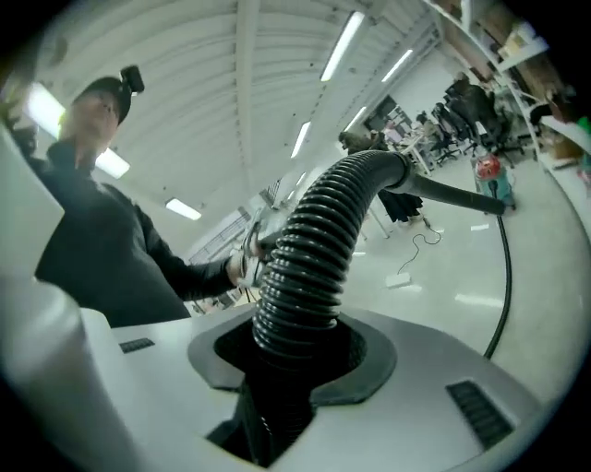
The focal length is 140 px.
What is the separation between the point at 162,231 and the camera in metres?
2.591

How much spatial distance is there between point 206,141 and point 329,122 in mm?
3940

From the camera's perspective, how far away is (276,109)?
2160mm

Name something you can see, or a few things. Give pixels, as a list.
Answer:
- hose [319, 249]

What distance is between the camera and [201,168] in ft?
7.178

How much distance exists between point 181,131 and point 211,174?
1.249 metres

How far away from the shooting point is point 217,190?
3.126 metres

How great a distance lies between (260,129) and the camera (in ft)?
7.972

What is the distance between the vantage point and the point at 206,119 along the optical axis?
1450mm

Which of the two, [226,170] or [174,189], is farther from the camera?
[226,170]

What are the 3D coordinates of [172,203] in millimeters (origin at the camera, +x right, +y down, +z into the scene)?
(-1981, -487, 1852)

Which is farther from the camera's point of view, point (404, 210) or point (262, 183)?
point (262, 183)

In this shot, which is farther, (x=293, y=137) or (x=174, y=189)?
(x=293, y=137)

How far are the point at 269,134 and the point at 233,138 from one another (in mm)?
933

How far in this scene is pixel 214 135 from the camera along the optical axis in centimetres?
179.8

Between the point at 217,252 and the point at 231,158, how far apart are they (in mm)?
2679

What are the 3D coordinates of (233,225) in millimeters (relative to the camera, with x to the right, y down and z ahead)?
(-2005, -251, 4482)

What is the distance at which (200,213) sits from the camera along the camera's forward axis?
2.916 m
